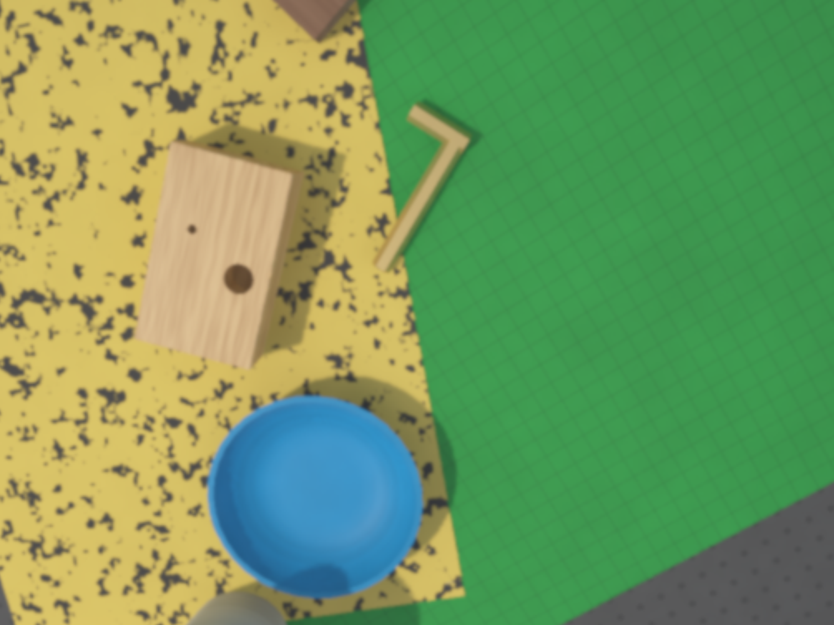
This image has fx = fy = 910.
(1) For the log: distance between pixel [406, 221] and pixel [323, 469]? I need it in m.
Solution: 0.13 meters.
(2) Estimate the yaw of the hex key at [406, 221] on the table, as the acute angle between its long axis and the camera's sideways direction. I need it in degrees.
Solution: 59 degrees.
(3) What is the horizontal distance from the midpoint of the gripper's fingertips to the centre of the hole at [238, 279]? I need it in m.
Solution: 0.10 meters.
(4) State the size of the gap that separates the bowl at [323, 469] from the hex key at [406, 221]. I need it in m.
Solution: 0.06 meters.
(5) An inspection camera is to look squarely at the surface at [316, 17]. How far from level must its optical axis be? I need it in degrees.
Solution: 89 degrees.
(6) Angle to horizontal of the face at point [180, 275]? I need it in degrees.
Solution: 0 degrees.
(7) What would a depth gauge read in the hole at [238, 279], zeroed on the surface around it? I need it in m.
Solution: 0.02 meters.
